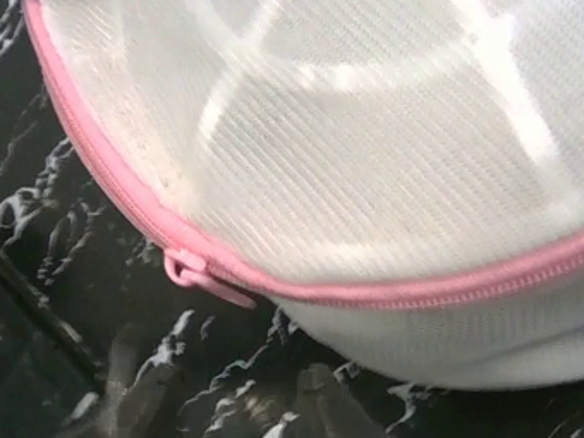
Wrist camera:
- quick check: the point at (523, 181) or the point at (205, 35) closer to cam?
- The point at (523, 181).
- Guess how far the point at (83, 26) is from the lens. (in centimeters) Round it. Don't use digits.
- Seventeen centimetres.
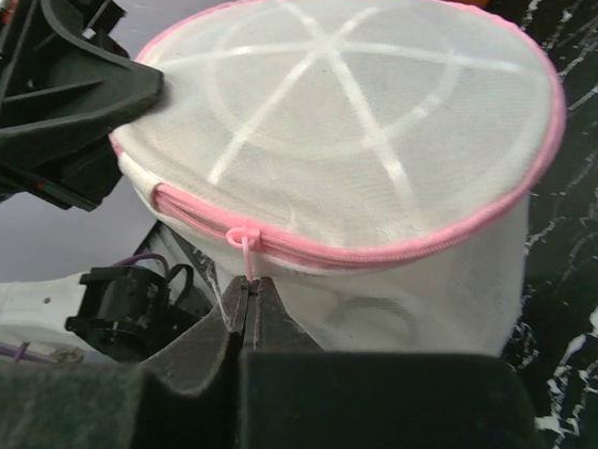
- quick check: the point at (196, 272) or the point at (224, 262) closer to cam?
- The point at (224, 262).
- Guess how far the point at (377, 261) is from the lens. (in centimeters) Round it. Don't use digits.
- Thirteen centimetres.
